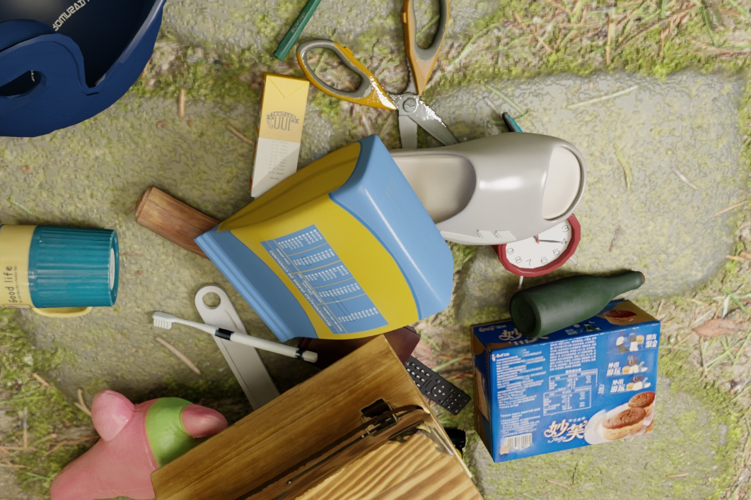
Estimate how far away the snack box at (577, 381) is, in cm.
78.0
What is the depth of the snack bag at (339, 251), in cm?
61.9
